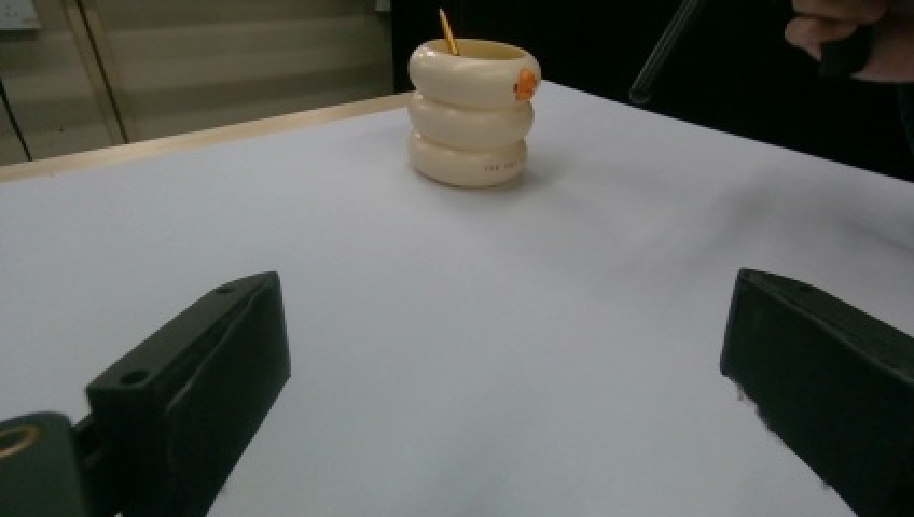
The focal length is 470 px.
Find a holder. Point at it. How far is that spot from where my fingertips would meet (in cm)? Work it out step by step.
Where the fingertips would meet: pixel (497, 290), depth ≈ 11.4 cm
Holder: pixel (471, 115), depth ≈ 34.5 cm
Ahead = object depth - fingertip depth = 34.5 - 11.4 = 23.1 cm
Right of the fingertips ≈ 0.0 cm
Down from the fingertips ≈ -11.4 cm
Total distance = √(ahead² + right² + down²) = √(23.1² + 0.0² + (-11.4)²) = 25.8 cm
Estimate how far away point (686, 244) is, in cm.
33.5
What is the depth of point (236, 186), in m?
0.352
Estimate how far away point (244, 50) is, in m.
1.426
